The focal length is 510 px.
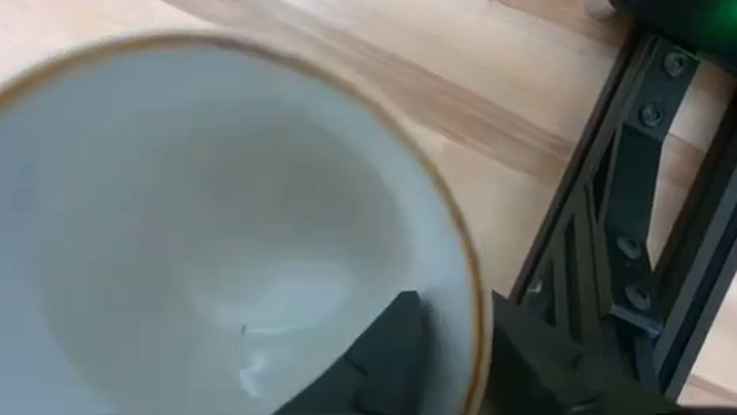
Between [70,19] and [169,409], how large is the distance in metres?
0.145

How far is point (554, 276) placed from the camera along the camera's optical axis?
0.178 metres

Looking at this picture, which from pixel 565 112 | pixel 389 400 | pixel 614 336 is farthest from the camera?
pixel 565 112

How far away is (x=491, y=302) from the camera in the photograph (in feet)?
0.300

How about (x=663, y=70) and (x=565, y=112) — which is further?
(x=565, y=112)

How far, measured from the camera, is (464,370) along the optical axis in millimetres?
88

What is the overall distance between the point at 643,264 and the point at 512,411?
0.108m

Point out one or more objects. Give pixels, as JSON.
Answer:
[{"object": "cream-white mug", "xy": [187, 256]}]

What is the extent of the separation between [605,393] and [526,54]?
16.7 cm

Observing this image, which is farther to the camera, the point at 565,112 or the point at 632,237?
the point at 565,112

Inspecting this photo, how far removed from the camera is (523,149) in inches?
8.07

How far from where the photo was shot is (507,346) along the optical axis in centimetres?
7.7

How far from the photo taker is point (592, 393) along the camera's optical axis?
0.061 m

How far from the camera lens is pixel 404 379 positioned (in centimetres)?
6.7

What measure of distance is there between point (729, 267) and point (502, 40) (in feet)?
0.422

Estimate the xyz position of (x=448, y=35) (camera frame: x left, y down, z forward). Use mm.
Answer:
(-31, -67, 199)

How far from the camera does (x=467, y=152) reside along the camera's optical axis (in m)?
0.203

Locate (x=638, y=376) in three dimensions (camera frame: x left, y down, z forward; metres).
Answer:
(-0.074, 0.047, 0.136)
